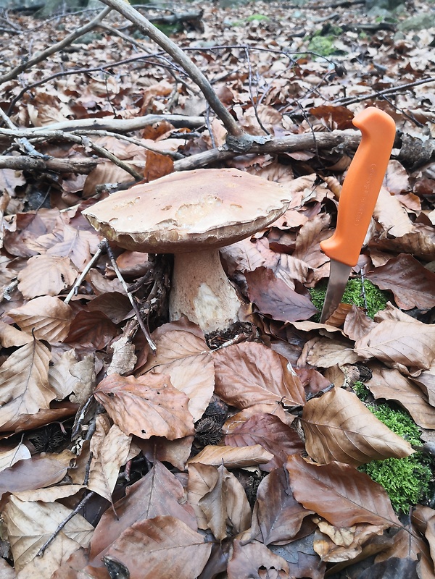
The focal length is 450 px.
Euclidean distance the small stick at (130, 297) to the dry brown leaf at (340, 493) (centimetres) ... 22.5
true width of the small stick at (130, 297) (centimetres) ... 0.3
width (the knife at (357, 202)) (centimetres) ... 2.5
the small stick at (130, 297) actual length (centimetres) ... 10.3
